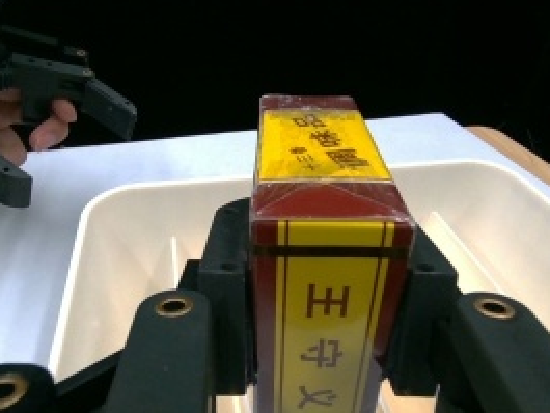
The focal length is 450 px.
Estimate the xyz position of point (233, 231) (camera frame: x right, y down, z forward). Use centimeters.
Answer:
(-0.9, 0.5, 9.3)

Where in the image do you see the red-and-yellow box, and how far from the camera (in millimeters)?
[324,274], 76 millimeters

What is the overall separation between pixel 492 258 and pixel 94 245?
213 mm

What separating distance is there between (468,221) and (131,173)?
283 millimetres

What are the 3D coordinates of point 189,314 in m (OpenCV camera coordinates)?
(-0.013, 0.017, 0.069)

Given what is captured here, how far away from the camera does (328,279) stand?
7.6 cm

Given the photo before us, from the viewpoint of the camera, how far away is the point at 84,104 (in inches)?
11.21

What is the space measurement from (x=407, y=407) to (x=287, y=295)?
18.8 cm

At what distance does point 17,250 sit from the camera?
31.8 centimetres

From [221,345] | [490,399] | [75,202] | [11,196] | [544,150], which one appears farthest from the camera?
[544,150]

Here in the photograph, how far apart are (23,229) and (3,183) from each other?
14.0 centimetres

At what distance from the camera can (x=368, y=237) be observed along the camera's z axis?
0.238ft

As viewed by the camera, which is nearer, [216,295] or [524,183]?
[216,295]

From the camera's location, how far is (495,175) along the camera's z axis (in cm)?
25.1

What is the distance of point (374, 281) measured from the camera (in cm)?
7.6

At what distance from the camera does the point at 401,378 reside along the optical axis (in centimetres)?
8.3

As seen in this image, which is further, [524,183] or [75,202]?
[75,202]

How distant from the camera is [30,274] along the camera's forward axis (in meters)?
0.30
